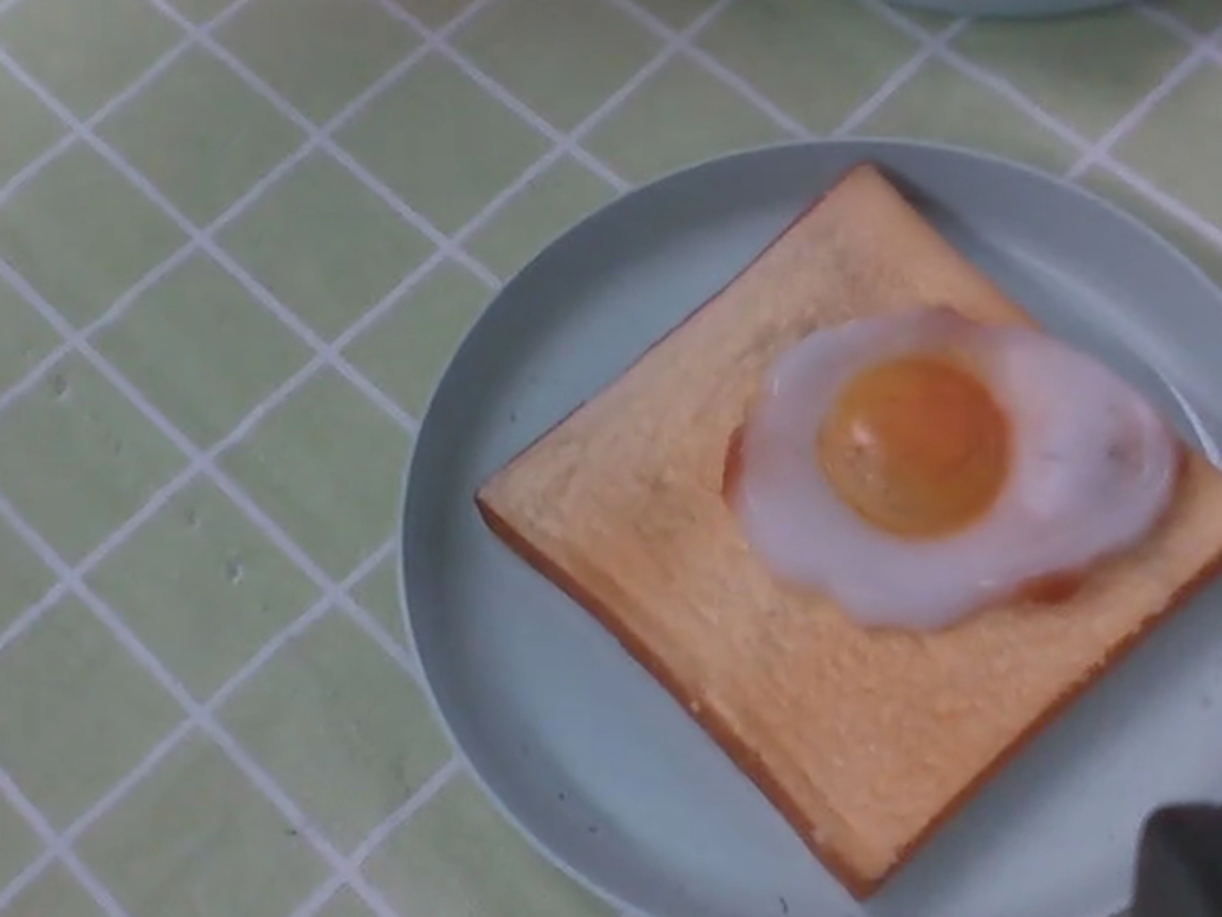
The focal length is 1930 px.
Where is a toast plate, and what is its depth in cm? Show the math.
Location: (620, 791)
Edge pixels: (539, 848), (1183, 257)
Size in the image = sqrt((1183 - 539)^2 + (848 - 257)^2) = 874 px
Real size ≈ 18.4 cm
Distance = focal length * real size / size in the image = 1930 * 18.4 / 874 = 40.6 cm
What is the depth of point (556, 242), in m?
0.43
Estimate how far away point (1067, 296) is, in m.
0.43
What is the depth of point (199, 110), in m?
0.49
